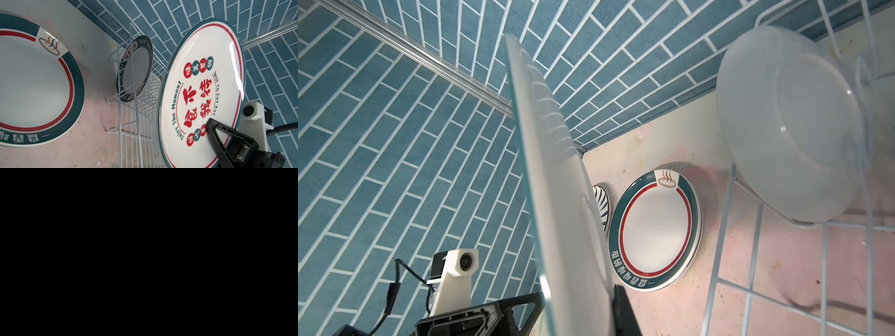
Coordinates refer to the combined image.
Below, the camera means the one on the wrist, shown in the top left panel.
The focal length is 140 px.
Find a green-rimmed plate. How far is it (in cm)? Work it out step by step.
Pixel: (9, 79)
Endpoints: (9, 14), (9, 146)
Apparent span = 146 - 14 = 132 px
True span ~ 19.1 cm
Distance from the camera = focal length * true span / apparent span = 140 * 19.1 / 132 = 20.3 cm
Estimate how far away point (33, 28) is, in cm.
25.6
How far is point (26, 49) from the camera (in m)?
0.252
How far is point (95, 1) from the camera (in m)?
0.436
